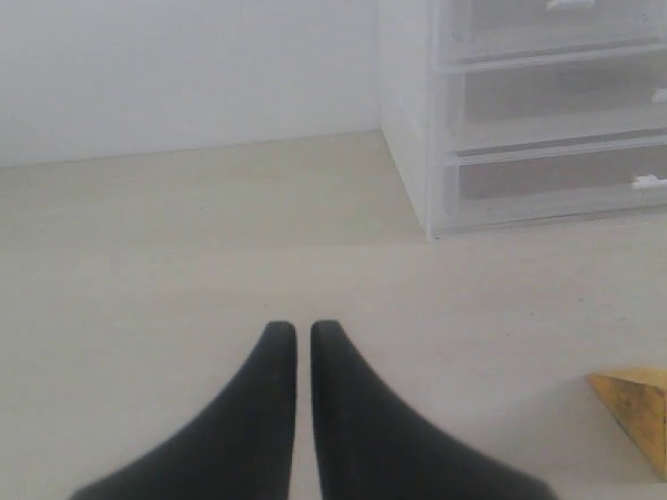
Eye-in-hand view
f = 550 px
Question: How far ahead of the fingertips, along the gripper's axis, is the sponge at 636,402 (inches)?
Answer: 5.4 inches

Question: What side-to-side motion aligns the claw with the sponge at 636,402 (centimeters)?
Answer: 16.9 centimeters right

